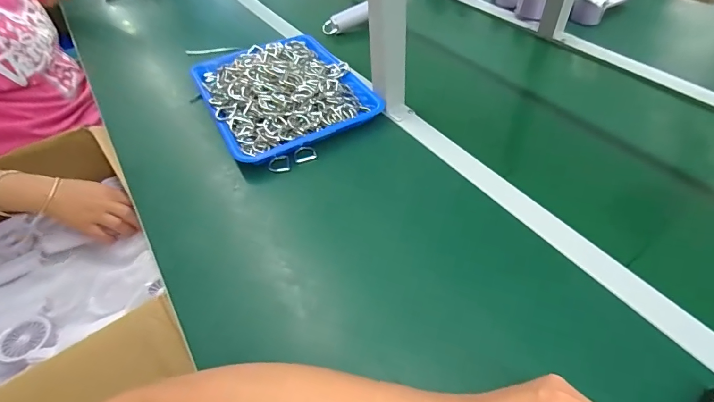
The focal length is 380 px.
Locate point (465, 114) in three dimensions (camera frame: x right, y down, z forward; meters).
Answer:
(0.240, -0.190, 0.814)

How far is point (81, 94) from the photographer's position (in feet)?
2.906

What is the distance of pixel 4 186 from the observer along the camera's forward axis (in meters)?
0.619

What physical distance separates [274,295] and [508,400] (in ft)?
1.320

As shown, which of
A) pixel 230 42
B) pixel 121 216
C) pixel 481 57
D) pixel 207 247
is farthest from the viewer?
pixel 230 42

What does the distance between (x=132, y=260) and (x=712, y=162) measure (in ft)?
5.214

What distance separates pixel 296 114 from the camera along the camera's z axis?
60.3 centimetres

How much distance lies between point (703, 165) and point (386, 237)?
1242 millimetres

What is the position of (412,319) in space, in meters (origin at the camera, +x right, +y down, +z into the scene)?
(0.086, 0.181, 0.574)

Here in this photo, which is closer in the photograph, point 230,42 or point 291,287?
point 291,287

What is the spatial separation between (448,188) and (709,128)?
1.150 m

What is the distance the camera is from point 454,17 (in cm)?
100.7

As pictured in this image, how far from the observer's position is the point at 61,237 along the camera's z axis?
68.7cm

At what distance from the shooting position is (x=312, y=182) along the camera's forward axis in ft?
1.910

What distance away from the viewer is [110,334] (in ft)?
1.396

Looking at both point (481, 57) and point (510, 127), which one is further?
point (481, 57)

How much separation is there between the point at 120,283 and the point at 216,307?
0.151m

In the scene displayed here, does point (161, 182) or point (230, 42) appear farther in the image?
point (230, 42)

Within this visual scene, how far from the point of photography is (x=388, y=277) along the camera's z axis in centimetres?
59.0

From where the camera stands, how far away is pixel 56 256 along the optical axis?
2.226 feet

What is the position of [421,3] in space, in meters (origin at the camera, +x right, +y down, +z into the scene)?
(0.192, -0.583, 1.089)

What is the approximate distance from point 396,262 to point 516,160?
41.8 cm

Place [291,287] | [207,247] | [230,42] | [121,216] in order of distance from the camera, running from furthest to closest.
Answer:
[230,42]
[121,216]
[291,287]
[207,247]
